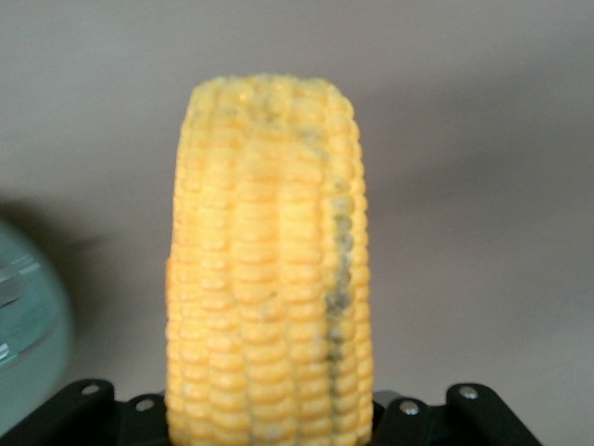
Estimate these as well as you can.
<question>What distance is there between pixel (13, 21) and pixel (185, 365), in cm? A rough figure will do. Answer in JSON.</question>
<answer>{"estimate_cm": 36}</answer>
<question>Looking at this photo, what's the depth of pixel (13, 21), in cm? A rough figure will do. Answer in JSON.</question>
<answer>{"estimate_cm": 34}</answer>
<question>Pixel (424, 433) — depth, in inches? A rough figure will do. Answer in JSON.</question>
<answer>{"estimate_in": 4}</answer>
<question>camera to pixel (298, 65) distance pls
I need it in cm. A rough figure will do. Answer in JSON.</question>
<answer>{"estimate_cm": 35}</answer>
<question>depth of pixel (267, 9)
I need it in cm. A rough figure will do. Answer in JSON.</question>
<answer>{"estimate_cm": 34}</answer>
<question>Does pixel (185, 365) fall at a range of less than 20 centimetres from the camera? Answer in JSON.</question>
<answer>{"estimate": true}</answer>
